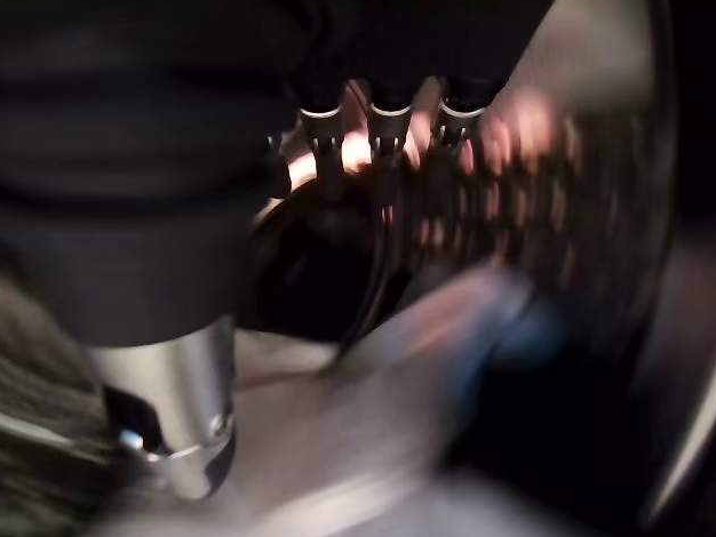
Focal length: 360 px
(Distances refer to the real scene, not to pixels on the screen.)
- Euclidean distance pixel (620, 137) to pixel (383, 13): 143 mm
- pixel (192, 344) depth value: 65 mm
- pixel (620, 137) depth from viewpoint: 162 mm
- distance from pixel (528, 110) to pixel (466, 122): 59 mm
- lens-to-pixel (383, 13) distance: 67 mm
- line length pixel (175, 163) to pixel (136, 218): 9 mm
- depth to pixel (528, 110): 165 mm
